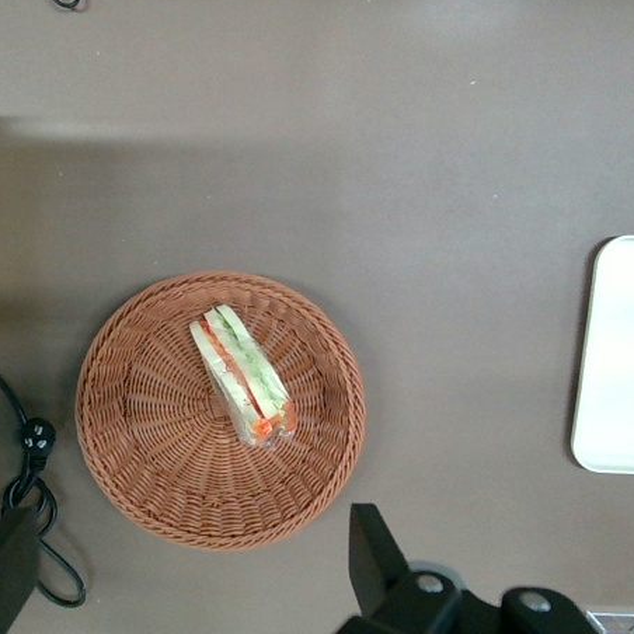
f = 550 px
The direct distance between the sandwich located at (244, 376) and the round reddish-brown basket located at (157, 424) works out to 0.149 m.
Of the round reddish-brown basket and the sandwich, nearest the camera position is the sandwich.
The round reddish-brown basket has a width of 0.296 m.
